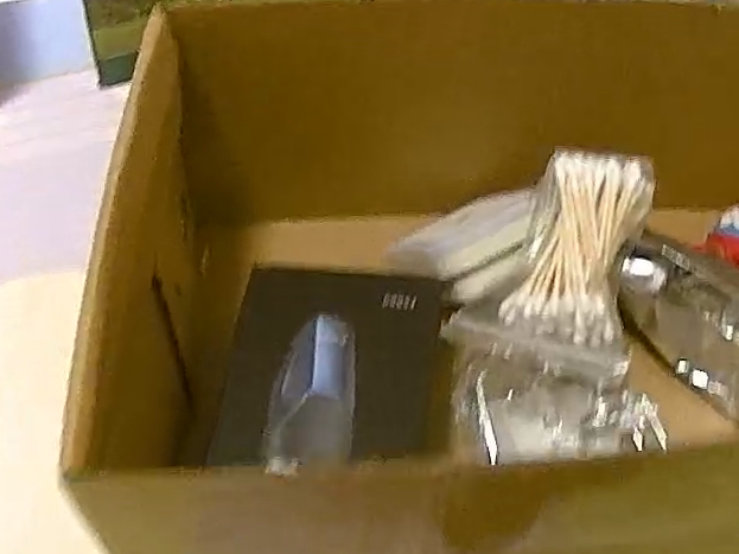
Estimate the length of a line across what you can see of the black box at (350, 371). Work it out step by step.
Physical size ≈ 8.0 cm
Edge pixels: (228, 366), (440, 375)
Size in the image = √((440 − 228)² + (375 − 366)²) = 212 px
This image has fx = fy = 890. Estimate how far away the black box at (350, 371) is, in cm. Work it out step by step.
Depth = focal length × physical size / size in the image = 890 × 8.0 / 212 = 33.6 cm
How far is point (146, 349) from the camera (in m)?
0.277
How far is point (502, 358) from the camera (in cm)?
34.1
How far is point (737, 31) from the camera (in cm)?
36.5
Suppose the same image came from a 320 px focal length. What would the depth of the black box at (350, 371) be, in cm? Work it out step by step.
Depth = focal length × physical size / size in the image = 320 × 8.0 / 212 = 12.1 cm
